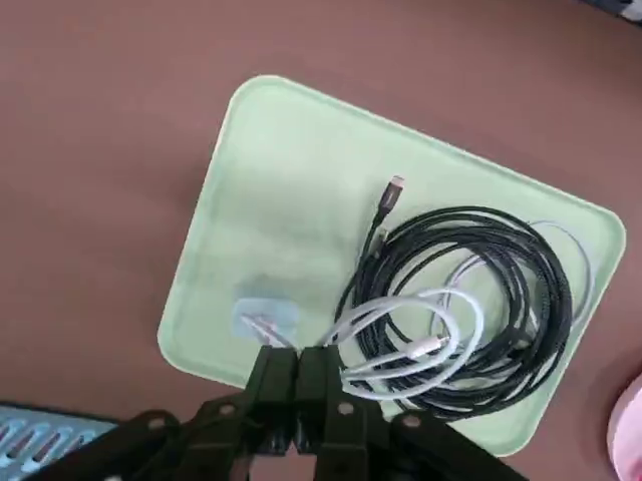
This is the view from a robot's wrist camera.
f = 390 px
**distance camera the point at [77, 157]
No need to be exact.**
0.32m

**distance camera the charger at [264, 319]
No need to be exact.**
0.35m

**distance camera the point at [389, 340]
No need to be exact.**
0.36m

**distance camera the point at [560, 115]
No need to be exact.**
0.35m

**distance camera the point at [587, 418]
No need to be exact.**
0.41m

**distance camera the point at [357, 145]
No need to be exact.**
0.34m

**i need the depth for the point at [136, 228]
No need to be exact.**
0.33m

